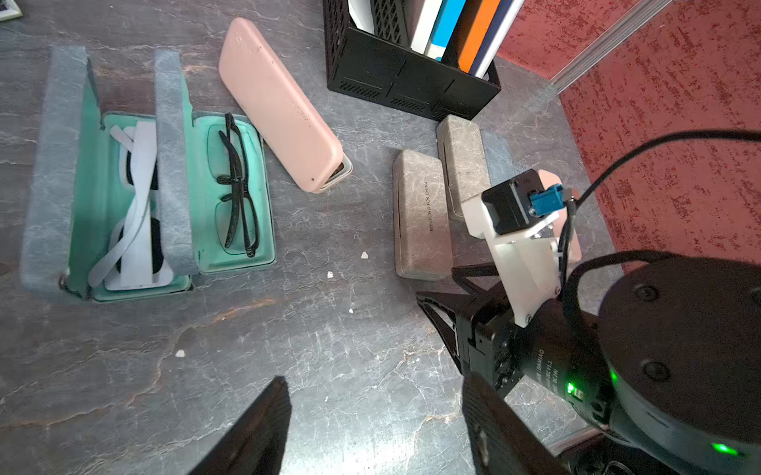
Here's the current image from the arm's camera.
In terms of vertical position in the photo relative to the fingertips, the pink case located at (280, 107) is further up.
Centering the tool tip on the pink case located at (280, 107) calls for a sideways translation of 9.6 cm to the left.
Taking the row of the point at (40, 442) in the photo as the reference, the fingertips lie above it.
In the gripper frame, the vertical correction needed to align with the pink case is 7.4 cm up.
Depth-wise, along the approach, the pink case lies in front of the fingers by 22.9 cm.
